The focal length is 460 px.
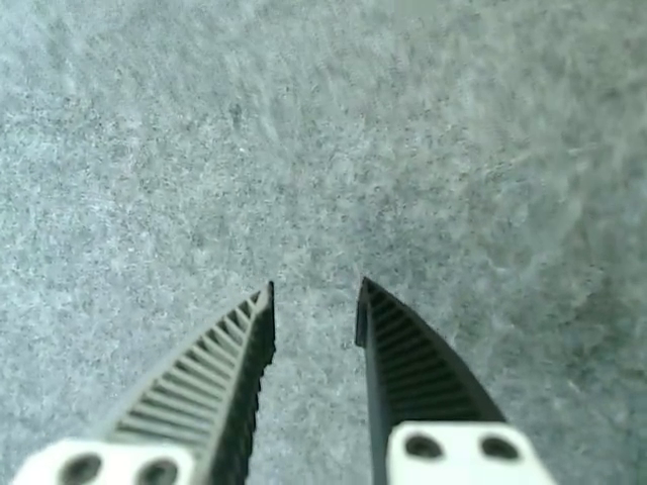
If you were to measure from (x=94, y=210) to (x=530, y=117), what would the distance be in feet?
0.542

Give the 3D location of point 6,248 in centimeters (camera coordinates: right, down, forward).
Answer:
(-13.1, -0.1, 18.9)

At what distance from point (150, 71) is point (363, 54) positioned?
3.26 inches

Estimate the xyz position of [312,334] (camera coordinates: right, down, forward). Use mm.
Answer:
(-4, 31, 166)

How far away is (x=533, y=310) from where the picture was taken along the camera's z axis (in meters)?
0.153

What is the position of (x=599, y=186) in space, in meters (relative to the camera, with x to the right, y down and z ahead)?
(0.090, -0.021, 0.150)

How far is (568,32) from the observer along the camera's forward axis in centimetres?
15.2

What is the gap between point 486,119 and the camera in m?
0.156

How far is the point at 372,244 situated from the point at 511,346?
0.189 feet

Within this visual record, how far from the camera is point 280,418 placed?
0.551ft

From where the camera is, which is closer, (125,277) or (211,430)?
(211,430)

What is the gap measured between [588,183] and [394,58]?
7.8 centimetres

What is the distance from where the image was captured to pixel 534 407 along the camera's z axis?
15.3cm

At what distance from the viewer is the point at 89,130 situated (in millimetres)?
182

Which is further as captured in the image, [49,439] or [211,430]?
[49,439]

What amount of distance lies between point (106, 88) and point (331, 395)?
147 millimetres

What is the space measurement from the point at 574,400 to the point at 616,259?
4.8 centimetres

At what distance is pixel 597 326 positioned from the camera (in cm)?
14.9

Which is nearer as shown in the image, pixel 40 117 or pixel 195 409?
pixel 195 409

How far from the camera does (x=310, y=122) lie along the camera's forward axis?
0.167m

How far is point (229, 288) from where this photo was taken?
17.1 centimetres
